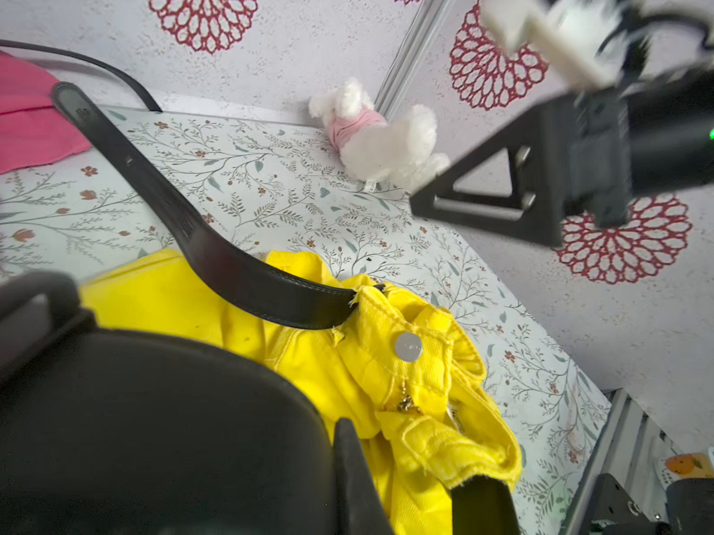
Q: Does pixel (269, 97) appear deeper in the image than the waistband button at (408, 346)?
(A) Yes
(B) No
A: (A)
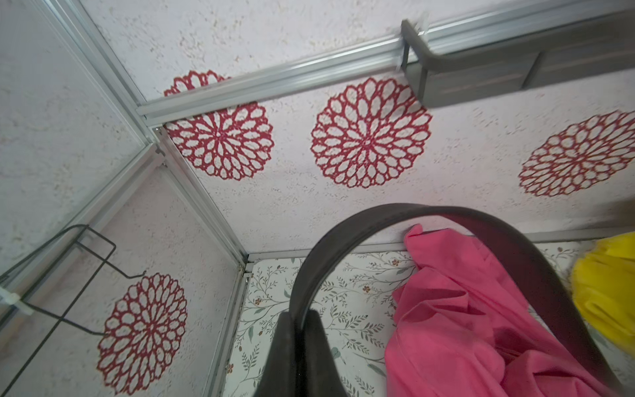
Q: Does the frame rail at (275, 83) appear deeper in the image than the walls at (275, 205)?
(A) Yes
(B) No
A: (B)
